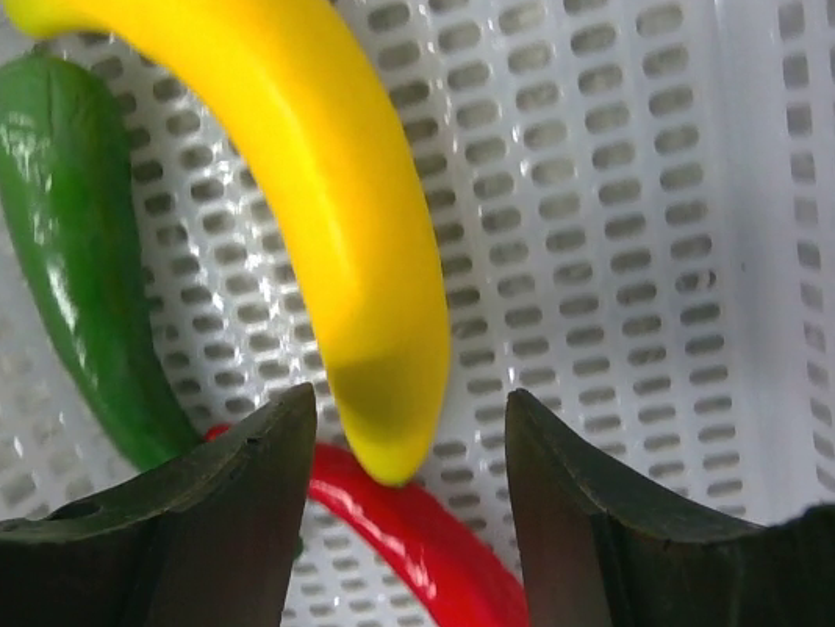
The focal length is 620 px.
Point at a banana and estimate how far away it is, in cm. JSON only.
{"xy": [338, 189], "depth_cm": 13.4}
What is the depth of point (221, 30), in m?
0.129
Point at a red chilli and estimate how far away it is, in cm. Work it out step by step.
Location: (440, 573)
Endpoints: (410, 590), (472, 535)
Apparent size = sqrt((472 - 410)^2 + (590 - 535)^2) = 83 px
Real size ≈ 2.4 cm
Distance = focal length * real size / apparent size = 620 * 2.4 / 83 = 17.9 cm
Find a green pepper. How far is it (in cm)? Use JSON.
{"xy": [80, 252], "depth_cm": 15.7}
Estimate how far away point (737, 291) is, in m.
0.164
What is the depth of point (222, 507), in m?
0.086
